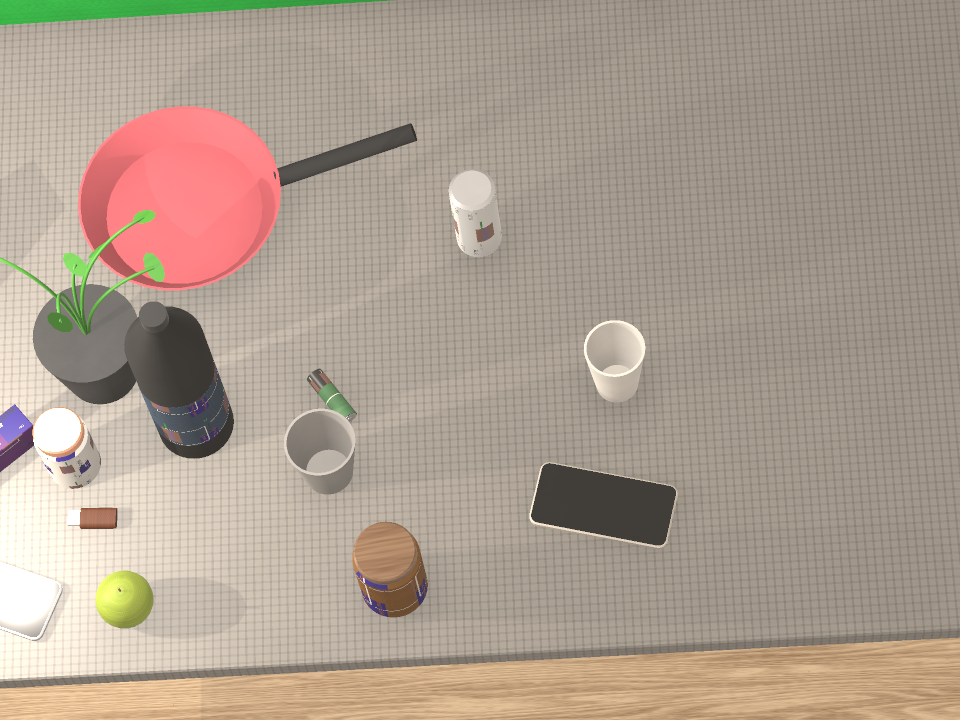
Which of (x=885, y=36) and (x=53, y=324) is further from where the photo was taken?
(x=885, y=36)

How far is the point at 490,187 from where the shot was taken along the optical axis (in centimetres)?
366.7

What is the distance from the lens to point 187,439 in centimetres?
365.1

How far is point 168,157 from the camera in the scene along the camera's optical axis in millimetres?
3856

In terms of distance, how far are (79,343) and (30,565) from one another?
0.259m

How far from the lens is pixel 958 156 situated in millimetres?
3791

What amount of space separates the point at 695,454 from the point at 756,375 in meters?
0.119

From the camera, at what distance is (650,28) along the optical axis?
152.96 inches

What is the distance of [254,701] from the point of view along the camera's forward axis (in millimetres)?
4506

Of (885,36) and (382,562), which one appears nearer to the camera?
(382,562)

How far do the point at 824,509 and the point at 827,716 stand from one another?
0.877 metres

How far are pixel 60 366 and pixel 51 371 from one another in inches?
0.45

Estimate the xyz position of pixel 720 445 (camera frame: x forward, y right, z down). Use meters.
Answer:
(3.669, 0.273, 0.097)

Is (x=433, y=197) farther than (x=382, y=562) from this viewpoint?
Yes

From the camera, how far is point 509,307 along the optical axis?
375.4cm

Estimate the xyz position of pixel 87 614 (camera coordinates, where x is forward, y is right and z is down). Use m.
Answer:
(3.641, -0.442, 0.287)

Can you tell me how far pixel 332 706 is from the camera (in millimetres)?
4495
